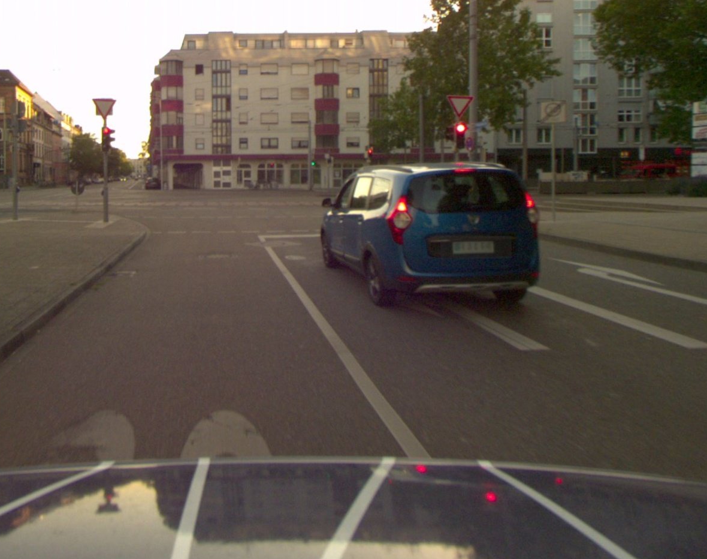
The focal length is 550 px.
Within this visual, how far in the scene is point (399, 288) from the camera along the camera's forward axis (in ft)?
20.3

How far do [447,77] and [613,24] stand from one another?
17827mm

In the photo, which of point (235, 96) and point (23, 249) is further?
point (235, 96)

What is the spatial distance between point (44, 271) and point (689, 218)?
15263 mm

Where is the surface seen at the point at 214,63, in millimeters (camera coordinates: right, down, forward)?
(-15223, -23612, 56200)

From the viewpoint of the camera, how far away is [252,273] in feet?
31.5

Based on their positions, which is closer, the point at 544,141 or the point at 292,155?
the point at 292,155

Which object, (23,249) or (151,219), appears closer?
(23,249)

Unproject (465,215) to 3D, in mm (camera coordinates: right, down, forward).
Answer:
(1081, -695, 6171)

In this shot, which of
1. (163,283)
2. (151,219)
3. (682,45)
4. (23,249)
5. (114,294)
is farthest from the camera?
(682,45)

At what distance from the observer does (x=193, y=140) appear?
5715 cm

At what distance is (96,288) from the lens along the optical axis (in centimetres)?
799

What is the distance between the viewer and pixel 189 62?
55.3 metres

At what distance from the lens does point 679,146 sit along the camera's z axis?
229 feet

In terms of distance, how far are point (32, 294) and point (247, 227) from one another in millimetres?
10871

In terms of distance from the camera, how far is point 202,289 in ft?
27.1

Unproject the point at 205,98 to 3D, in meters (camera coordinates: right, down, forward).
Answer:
(-16.06, -19.49, 55.97)

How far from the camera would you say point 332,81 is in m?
59.1

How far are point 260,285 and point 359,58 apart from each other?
2242 inches

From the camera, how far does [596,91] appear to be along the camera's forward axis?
67606 mm

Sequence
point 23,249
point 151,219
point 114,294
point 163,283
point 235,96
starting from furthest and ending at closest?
1. point 235,96
2. point 151,219
3. point 23,249
4. point 163,283
5. point 114,294

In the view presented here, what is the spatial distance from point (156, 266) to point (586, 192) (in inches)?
1422

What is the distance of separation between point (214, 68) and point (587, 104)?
1690 inches
